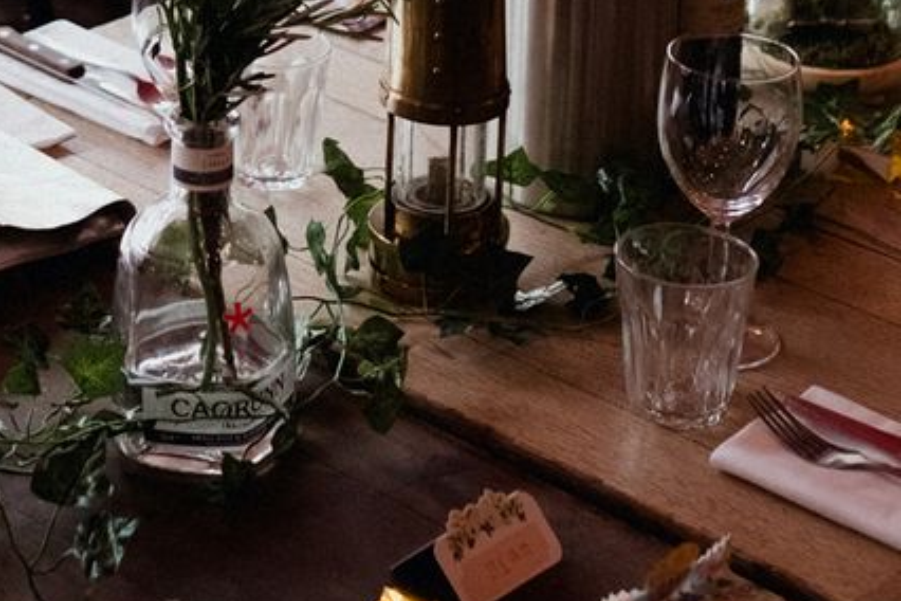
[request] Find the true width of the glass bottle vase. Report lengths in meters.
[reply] 0.08 metres
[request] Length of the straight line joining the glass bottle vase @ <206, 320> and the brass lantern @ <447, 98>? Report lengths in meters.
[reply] 0.19 metres
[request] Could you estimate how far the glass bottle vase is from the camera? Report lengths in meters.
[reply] 1.59 metres
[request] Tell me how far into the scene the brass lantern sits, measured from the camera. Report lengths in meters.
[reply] 1.68 metres
